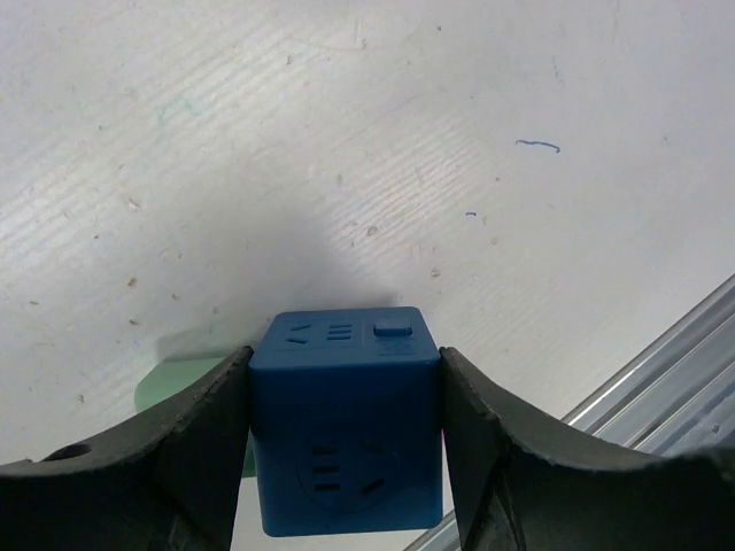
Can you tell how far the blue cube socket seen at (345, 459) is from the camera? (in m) about 0.130 m
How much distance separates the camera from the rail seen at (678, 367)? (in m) about 0.256 m
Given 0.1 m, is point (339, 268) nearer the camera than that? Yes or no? no
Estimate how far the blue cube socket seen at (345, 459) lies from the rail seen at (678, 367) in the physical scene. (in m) about 0.223 m
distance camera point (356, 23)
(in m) about 0.169 m
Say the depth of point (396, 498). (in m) about 0.133 m
